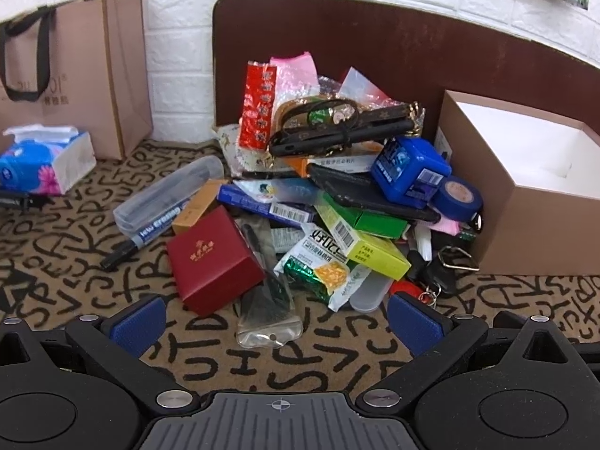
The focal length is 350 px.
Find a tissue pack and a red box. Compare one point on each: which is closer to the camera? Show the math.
Tissue pack: at (42, 163), depth ≈ 39.3 cm
Red box: at (215, 265), depth ≈ 28.1 cm
Compare the depths: 28.1 < 39.3
Closer to the camera: red box
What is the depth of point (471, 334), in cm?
8.1
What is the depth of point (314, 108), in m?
0.36
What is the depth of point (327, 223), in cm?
33.6
